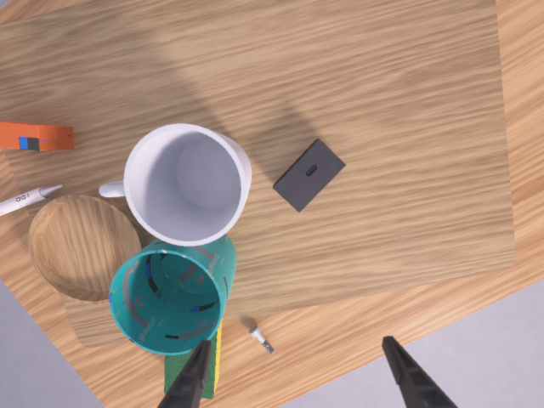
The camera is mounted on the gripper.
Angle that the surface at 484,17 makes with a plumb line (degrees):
90
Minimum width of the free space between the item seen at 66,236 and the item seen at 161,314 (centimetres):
1.1
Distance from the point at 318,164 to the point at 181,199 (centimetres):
14.7
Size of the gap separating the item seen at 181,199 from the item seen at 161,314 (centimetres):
0.5
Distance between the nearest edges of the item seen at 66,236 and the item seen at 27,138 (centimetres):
4.7
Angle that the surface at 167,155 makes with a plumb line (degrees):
4
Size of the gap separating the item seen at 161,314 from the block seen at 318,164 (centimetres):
7.6
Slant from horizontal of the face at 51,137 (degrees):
90
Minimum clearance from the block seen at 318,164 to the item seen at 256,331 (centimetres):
15.1
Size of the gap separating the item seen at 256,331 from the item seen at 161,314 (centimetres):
6.1
